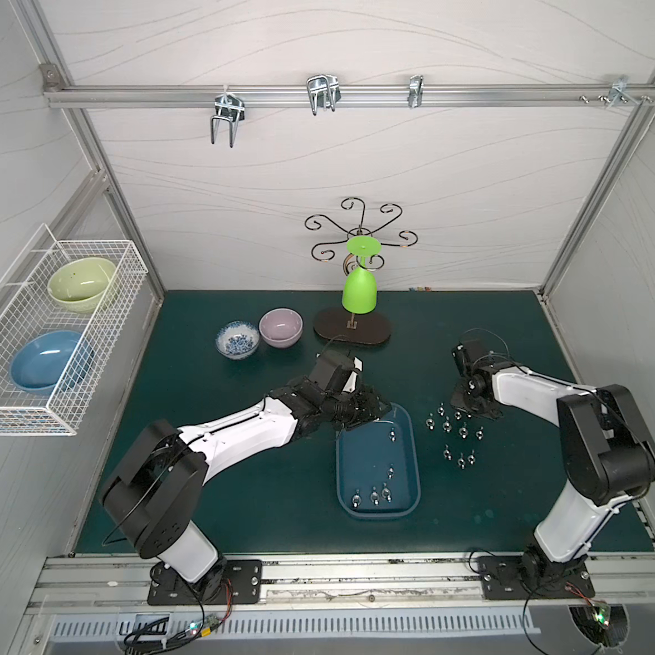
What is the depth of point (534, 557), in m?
0.67
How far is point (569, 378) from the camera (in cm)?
104.8
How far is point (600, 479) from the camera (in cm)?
48.4
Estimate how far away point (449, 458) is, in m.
0.90
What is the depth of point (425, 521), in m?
0.82
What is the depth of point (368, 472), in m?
0.88
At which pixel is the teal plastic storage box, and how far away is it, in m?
(379, 460), 0.896 m
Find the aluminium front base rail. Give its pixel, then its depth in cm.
(456, 577), 77.1 cm
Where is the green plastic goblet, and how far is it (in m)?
(360, 284), 0.927 m
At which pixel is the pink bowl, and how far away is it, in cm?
(282, 328), 110.3 cm
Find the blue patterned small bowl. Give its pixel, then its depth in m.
(235, 341), 1.104 m
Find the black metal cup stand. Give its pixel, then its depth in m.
(358, 321), 1.137 m
